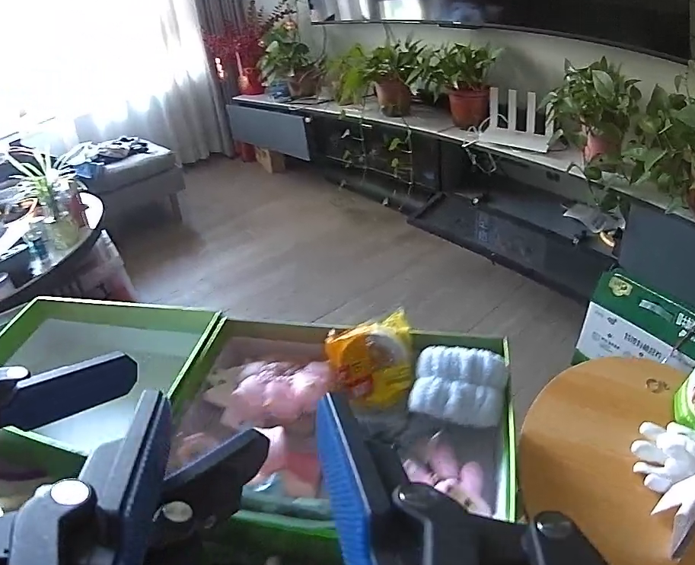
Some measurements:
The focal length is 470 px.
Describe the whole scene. A living room with a wood-look floor is seen from behind dark gripper jaws with blue pads. An open green-edged box in front holds pink items, a yellow package and a fluffy pale blue item, with a round wooden table to the right. Potted plants and a white router sit on a long low cabinet below a wall-mounted screen.
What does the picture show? It shows gripper jaws above an open green-edged box of soft items and a yellow package in a bright living room with many potted plants.
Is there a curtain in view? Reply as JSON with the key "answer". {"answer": "yes"}
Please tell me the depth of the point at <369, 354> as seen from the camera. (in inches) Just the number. 15.9
